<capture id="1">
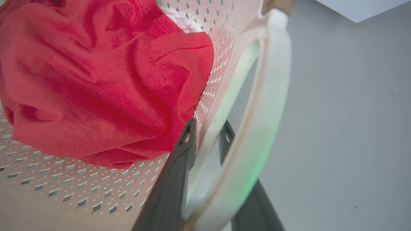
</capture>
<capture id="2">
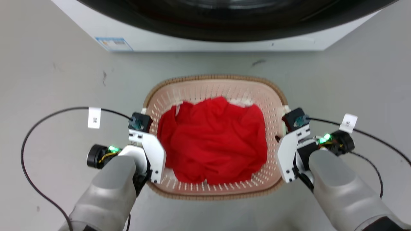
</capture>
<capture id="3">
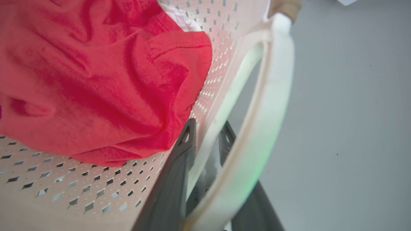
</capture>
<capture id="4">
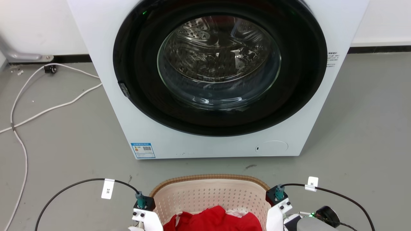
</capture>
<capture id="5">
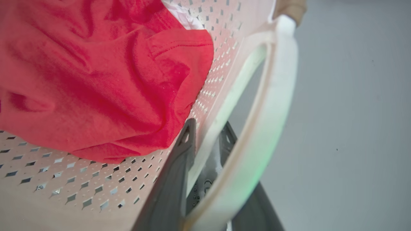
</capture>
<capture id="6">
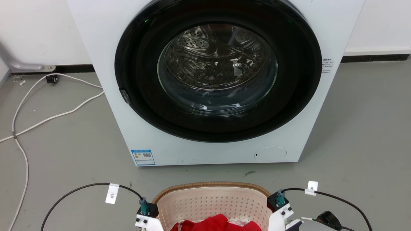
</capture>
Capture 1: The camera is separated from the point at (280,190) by 30.5 cm.
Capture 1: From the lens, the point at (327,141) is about 31.0 cm away.
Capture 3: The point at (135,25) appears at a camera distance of 18.8 cm.
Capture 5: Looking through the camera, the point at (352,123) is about 40.7 cm away.
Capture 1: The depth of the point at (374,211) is 30.8 cm.
